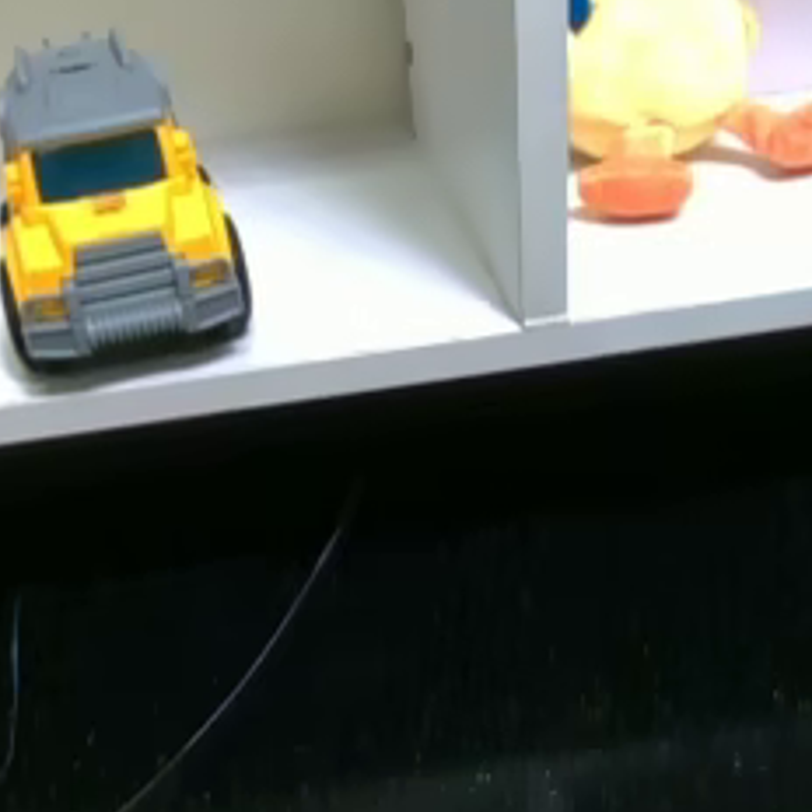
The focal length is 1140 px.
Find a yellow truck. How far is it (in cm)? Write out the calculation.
Position in the image: (124, 250)
Edge pixels: (1, 218), (207, 178)
Apparent size = sqrt((207 - 1)^2 + (218 - 178)^2) = 210 px
Actual size ≈ 5.5 cm
Distance from the camera = focal length * actual size / apparent size = 1140 * 5.5 / 210 = 29.9 cm
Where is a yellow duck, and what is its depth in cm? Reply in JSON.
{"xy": [659, 12], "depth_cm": 33.8}
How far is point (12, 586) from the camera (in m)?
0.400
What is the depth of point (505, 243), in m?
0.308
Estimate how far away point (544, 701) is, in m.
0.325
